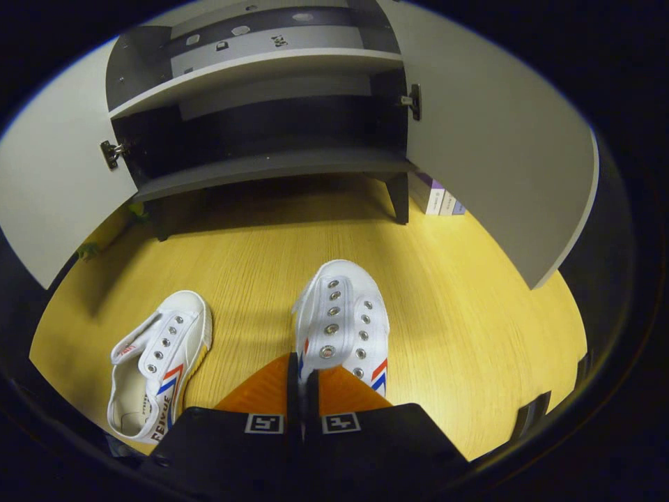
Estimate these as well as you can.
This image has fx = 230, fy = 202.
Of the two, pixel (264, 125) and pixel (148, 186), which one is farther back?
Pixel (264, 125).
At what distance from the camera does pixel (260, 164) appear?
About 30.0 cm.
From the camera, how far is pixel (134, 286)?
About 26.1 cm.
In this picture, how far from the camera is pixel (272, 328)?
About 23.4 cm.
Could you work out the distance between pixel (134, 286) and pixel (386, 236)?
About 44.9 cm.
Please tell me the depth of pixel (384, 222) as seen from the camera.
About 39.2 cm.
the depth at pixel (386, 236)?
About 36.2 cm.
